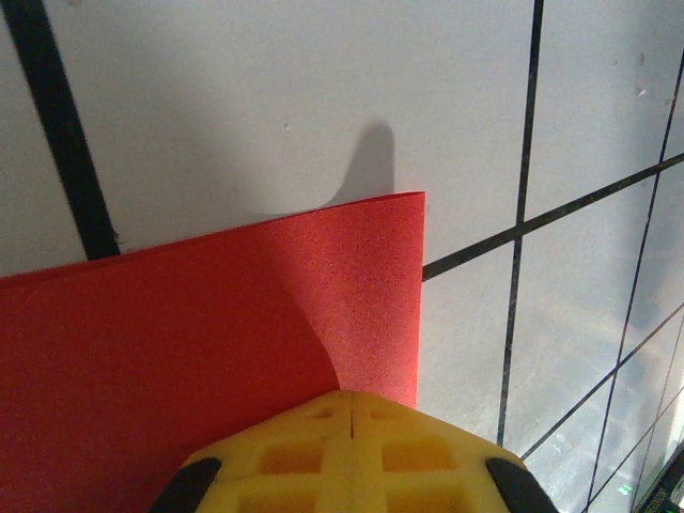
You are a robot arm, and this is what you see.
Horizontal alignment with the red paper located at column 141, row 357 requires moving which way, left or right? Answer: Hmm, left.
